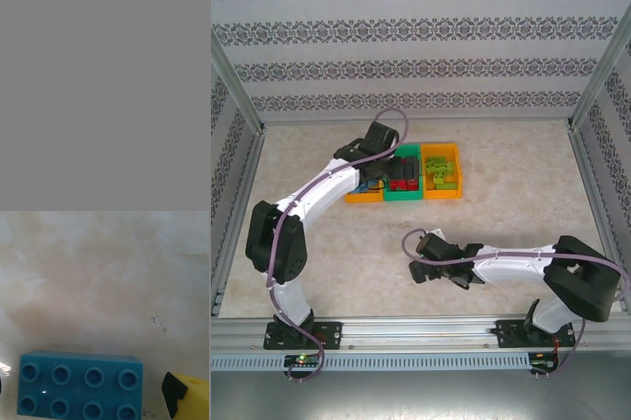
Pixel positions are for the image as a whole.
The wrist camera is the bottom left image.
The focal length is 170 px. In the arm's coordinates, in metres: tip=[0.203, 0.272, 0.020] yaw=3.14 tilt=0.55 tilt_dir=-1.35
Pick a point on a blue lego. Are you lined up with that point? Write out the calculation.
Blue lego: at (79, 365)
Going straight down, the gripper lands at: (81, 382)
Offset right in the image ~ 0.001 m
Offset up in the image ~ 0.011 m
Image right, in the arm's axes = (cos(yaw), sin(yaw)) = (cos(3.14), sin(3.14)) = (-1.000, 0.002)
Image up, in the arm's axes = (-sin(yaw), cos(yaw)) = (-0.002, -1.000)
Move = offset right * image right + offset up * image up = 0.001 * (-1.000, 0.002) + 0.011 * (-0.002, -1.000) = (-0.001, -0.011) m
Goal = tip + move = (0.203, 0.272) + (-0.001, -0.011) = (0.202, 0.261) m
Length of the move = sqrt((-0.001)**2 + (-0.011)**2) = 0.011 m
Lined up (within 0.02 m)? 0.011 < 0.02, so yes
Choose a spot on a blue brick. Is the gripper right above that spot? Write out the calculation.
Blue brick: at (80, 387)
Going straight down, the gripper lands at: (81, 382)
Offset right in the image ~ 0.001 m
Offset up in the image ~ 0.000 m
Image right, in the arm's axes = (cos(yaw), sin(yaw)) = (cos(3.14), sin(3.14)) = (-1.000, 0.002)
Image up, in the arm's axes = (-sin(yaw), cos(yaw)) = (-0.002, -1.000)
Move = offset right * image right + offset up * image up = 0.001 * (-1.000, 0.002) + 0.000 * (-0.002, -1.000) = (-0.001, 0.000) m
Goal = tip + move = (0.203, 0.272) + (-0.001, 0.000) = (0.202, 0.272) m
Length of the move = sqrt((-0.001)**2 + 0.000**2) = 0.001 m
Lined up (within 0.02 m)? 0.001 < 0.02, so yes
